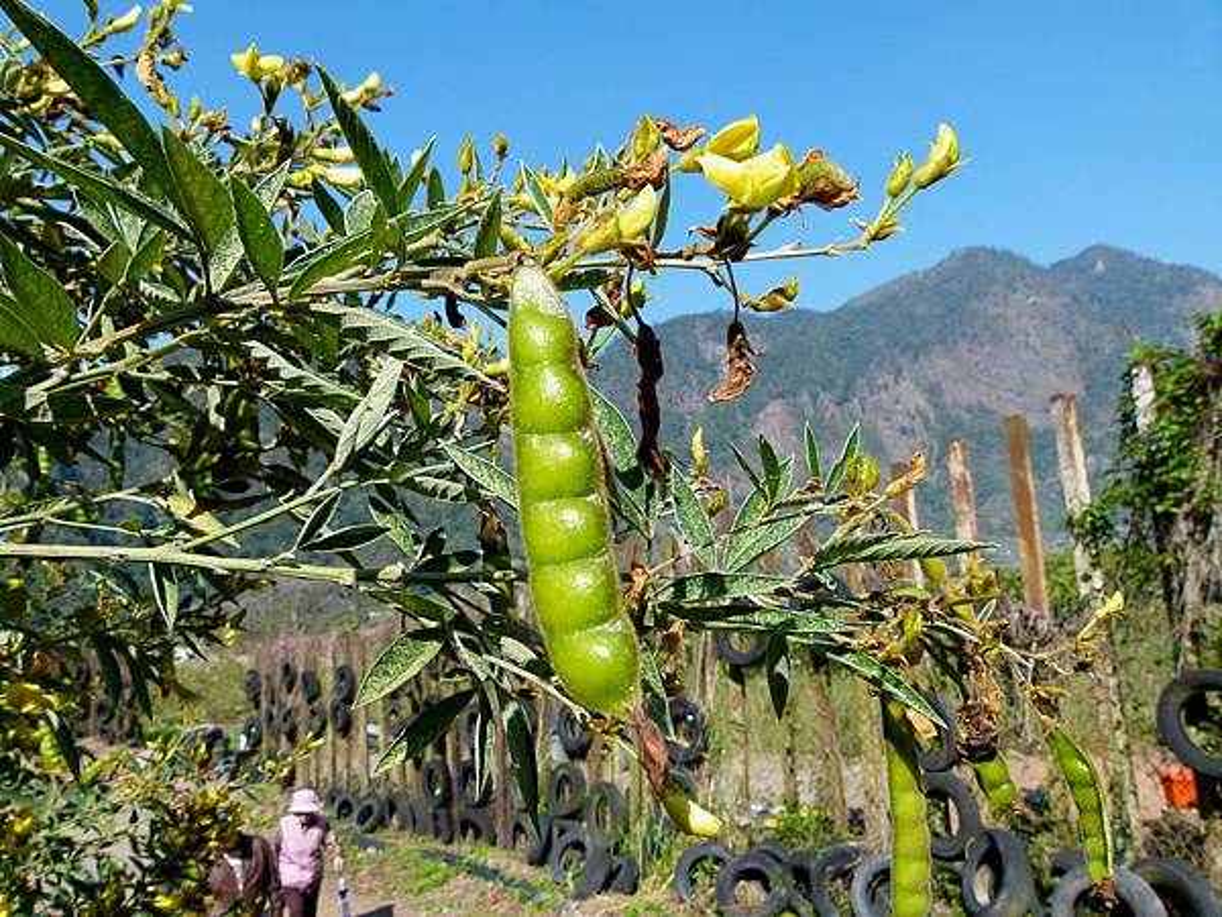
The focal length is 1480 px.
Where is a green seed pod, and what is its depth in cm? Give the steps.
Position in the image: (567, 504)
Edges: (526, 267), (603, 712)
Size in the image = √((603 - 526)² + (712 - 267)²) = 452 px
Physical size ≈ 7.5 cm
Distance = focal length × physical size / size in the image = 1480 × 7.5 / 452 = 24.6 cm
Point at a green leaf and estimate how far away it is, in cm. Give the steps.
Position in the image: (400, 341)
Edges: (310, 304), (500, 386)
Size in the image = √((500 - 310)² + (386 - 304)²) = 207 px
Physical size ≈ 4.1 cm
Distance = focal length × physical size / size in the image = 1480 × 4.1 / 207 = 29.3 cm
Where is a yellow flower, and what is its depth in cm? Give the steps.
Position in the image: (754, 178)
Edges: (705, 176), (797, 178)
Size in the image = √((797 - 705)² + (178 - 176)²) = 92 px
Physical size ≈ 1.6 cm
Distance = focal length × physical size / size in the image = 1480 × 1.6 / 92 = 25.7 cm
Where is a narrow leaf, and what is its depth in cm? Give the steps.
Position in the image: (363, 145)
Edges: (320, 68), (398, 210)
Size in the image = √((398 - 320)² + (210 - 68)²) = 162 px
Physical size ≈ 3.0 cm
Distance = focal length × physical size / size in the image = 1480 × 3.0 / 162 = 27.4 cm
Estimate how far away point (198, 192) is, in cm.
25.3
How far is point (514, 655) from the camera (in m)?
0.331
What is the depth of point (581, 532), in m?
0.244
